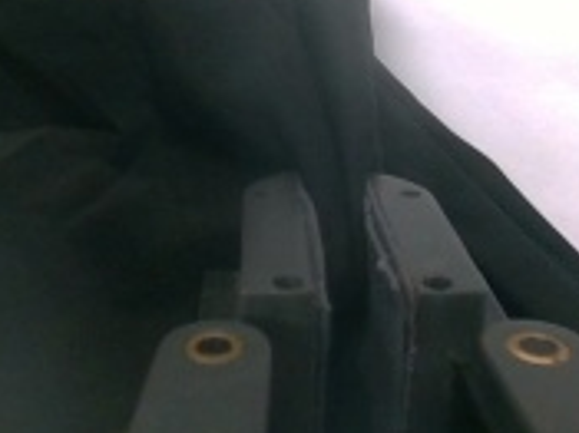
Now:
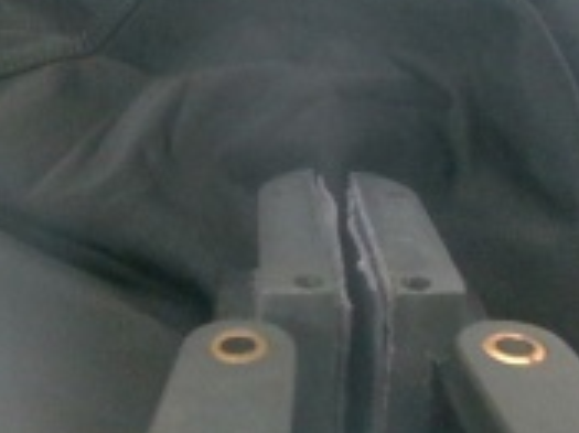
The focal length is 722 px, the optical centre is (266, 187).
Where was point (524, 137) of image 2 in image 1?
[360, 278]
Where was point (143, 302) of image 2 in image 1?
out of view
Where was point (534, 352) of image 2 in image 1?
on the gripper
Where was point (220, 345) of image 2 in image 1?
on the gripper
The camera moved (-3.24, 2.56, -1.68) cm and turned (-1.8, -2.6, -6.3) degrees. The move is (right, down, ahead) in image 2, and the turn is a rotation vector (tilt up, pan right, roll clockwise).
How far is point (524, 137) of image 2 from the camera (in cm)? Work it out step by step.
Same point in image 1: (360, 278)
Lens distortion: small
With the camera's turn undone = (360, 278) rotated by (1.8, 2.6, 6.3) degrees = (384, 267)
Shift in x = 384 - 524 = -140 px
Pixels from centre = 384 - 266 = 118 px
Depth = (focal length × move right - pixels from centre × move ahead) / shift = (722 × (-3.24) - 118 × (-1.68)) / (-140) = (-2339.28 - (-198.24)) / (-140) = -2141.04 / (-140) = 15.3 cm
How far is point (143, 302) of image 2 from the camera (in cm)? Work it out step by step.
Same point in image 1: out of view, so can't triangulate
Depth by eye ≈ 14.4 cm
